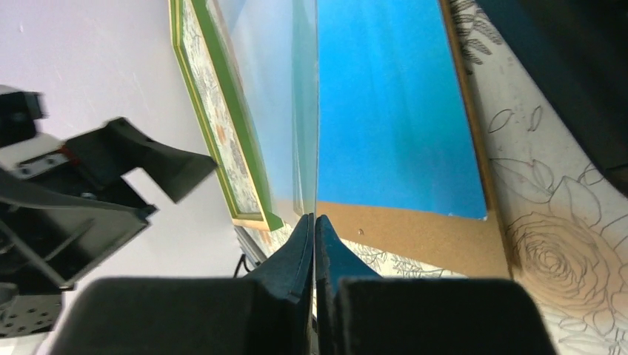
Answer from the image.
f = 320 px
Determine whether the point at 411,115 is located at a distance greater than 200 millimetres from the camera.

No.

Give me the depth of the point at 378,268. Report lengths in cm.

The camera is 24.1 centimetres from the point at 378,268.

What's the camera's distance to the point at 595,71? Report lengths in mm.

About 73 millimetres from the camera.

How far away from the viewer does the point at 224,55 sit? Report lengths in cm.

42.2 centimetres, roughly.

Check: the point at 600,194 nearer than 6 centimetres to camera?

No.

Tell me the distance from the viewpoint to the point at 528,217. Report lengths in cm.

The point at 528,217 sits about 12.2 centimetres away.

